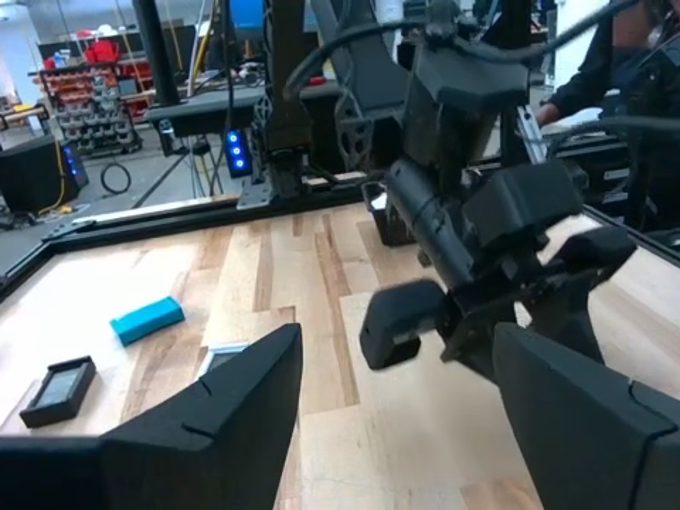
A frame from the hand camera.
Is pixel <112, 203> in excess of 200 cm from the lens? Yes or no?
Yes.
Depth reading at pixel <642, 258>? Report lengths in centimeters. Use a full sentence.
In camera coordinates, pixel <642, 258> has a depth of 43.8 cm.
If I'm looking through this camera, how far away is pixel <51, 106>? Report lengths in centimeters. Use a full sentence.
Looking through the camera, pixel <51, 106> is about 401.5 cm away.
